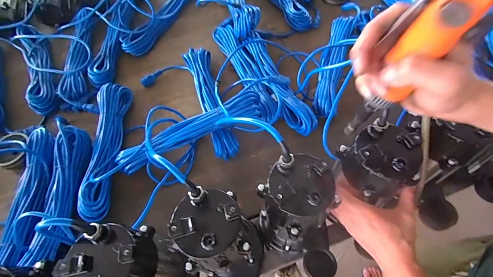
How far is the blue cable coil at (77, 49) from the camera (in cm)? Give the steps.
Edges: (82, 8), (74, 102)
Physical size ≈ 27.5 cm
Size in the image = √((82 - 74)² + (102 - 8)²) = 94 px
Focal length ≈ 260 px
Distance from the camera = focal length · physical size / size in the image = 260 · 27.5 / 94 = 76.1 cm
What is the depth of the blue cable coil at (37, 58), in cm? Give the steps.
Edges: (28, 25), (45, 115)
Physical size ≈ 26.4 cm
Size in the image = √((45 - 28)² + (115 - 25)²) = 92 px
Distance from the camera = focal length · physical size / size in the image = 260 · 26.4 / 92 = 74.6 cm
